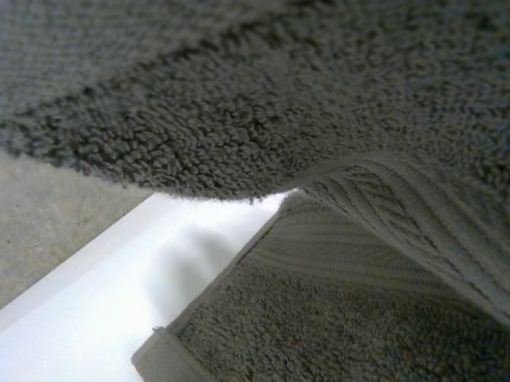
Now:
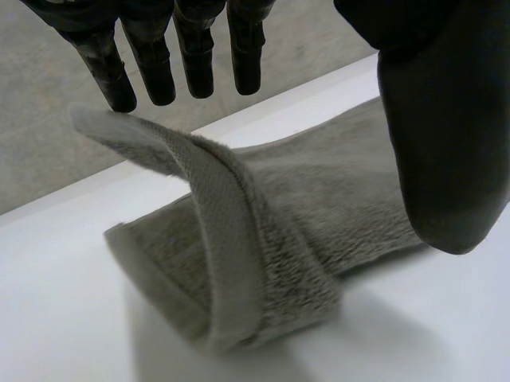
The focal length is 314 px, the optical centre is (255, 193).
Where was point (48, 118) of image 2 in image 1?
[9, 191]
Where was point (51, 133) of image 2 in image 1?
[17, 208]
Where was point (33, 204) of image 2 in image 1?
[11, 308]
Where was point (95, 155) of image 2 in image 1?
[80, 222]
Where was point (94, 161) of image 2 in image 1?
[80, 230]
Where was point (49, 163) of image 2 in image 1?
[22, 247]
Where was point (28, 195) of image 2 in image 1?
[2, 296]
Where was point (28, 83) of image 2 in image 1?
out of view
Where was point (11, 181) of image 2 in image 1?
out of view
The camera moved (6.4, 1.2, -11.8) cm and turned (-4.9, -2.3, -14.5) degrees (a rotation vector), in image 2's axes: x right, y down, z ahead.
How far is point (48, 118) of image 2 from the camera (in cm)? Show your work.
Same point in image 1: (9, 191)
Lens distortion: small
Without the rotation = (9, 191) rotated by (4.9, 2.3, 14.5) degrees = (37, 106)
Shift in y = 106 - 118 = -12 px
Pixels from centre = 106 - 193 = -87 px
Depth = (focal length * move down - pixels from centre * move ahead) / shift = (314 * 1.2 - (-87) * (-11.8)) / (-12) = (376.8 - 1026.6) / (-12) = -649.8 / (-12) = 54.1 cm
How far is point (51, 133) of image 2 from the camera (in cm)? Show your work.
Same point in image 1: (17, 208)
Lens distortion: small
Without the rotation = (17, 208) rotated by (4.9, 2.3, 14.5) degrees = (42, 124)
Shift in x = 42 - 51 = -9 px, too small to triangulate
Depth by eye ≈ 55.3 cm
